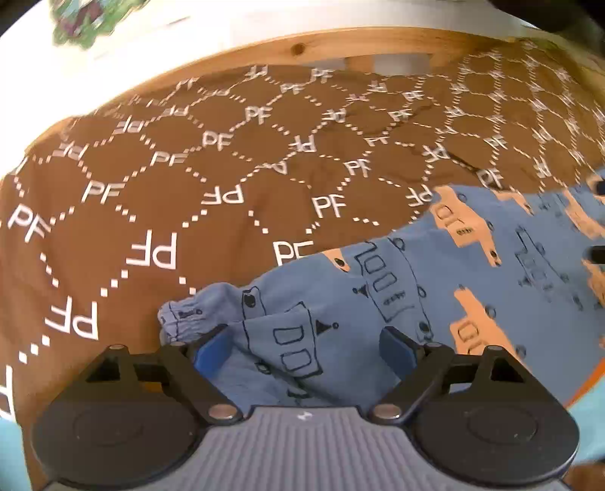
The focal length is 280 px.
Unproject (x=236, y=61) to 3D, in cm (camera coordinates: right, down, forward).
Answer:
(-10.8, -31.4, 35.1)

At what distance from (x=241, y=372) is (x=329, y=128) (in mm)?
320

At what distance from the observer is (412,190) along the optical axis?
299 millimetres

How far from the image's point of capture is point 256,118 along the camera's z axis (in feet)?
1.09

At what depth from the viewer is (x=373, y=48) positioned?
1.251 feet

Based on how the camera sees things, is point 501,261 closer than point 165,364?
No

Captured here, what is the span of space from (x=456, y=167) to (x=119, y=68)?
1.858 feet

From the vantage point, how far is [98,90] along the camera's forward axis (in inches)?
13.18

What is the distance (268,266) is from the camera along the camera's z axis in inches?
8.71

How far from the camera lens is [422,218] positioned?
255 mm

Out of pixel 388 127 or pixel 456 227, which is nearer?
pixel 456 227

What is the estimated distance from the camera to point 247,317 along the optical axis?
0.18 metres

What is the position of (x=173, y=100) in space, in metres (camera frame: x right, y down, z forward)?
(-0.195, -0.237, 0.333)

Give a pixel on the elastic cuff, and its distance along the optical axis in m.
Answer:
(181, 321), 0.160 m

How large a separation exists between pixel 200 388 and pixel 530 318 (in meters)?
0.25

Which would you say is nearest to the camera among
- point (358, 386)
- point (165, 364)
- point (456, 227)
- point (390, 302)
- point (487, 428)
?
point (487, 428)

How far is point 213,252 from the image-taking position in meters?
0.20

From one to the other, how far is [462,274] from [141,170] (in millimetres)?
313
